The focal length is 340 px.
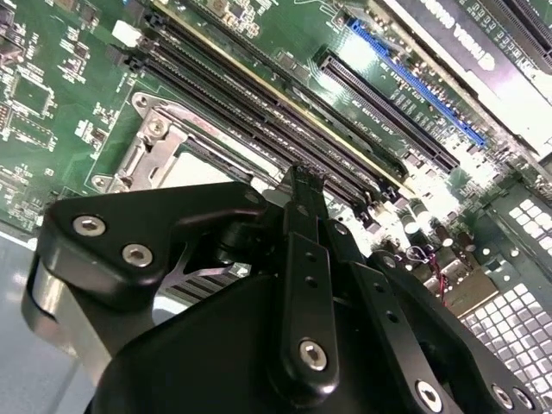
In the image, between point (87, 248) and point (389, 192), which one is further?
point (389, 192)

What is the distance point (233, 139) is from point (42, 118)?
0.317ft

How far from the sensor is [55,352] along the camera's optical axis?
0.178m

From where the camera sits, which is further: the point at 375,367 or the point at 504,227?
the point at 504,227

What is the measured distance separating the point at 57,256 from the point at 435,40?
0.103 meters

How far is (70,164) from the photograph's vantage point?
0.185 metres

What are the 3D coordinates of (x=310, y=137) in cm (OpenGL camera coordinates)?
(1.9, 3.4, -17.6)

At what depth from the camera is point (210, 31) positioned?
0.482 ft

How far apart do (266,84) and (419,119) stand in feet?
0.258

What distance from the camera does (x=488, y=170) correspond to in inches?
7.37

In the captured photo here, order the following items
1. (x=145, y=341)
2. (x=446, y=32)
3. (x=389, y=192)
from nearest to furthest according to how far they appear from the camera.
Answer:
(x=145, y=341), (x=446, y=32), (x=389, y=192)

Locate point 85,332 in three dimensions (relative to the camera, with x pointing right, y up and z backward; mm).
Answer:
(-38, -26, -68)

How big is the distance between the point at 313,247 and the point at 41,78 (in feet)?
0.505

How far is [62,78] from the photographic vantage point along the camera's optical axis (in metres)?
0.160

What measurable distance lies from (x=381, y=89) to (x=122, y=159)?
136 mm

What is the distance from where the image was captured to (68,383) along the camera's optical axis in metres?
0.172

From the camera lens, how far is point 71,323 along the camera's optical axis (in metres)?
0.071

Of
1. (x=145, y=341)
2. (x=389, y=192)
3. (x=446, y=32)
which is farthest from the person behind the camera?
(x=389, y=192)

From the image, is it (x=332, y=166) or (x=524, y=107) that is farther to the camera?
(x=332, y=166)

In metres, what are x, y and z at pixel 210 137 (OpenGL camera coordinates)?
(-0.033, 0.034, -0.175)

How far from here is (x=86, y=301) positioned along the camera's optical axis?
0.070 m

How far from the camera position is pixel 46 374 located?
0.553 ft

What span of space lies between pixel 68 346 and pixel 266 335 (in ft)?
0.151
